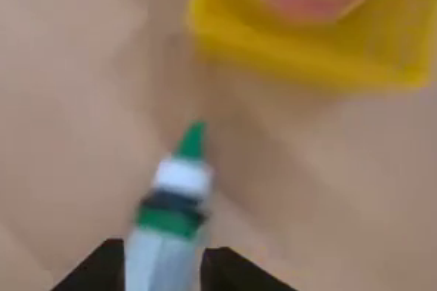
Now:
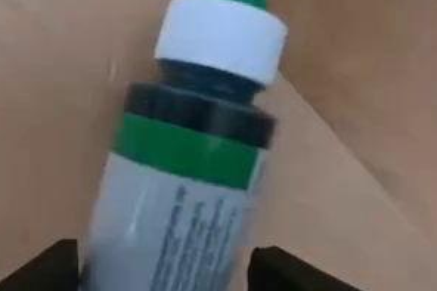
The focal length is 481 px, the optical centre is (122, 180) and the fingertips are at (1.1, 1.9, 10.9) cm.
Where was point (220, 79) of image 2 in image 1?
[182, 197]
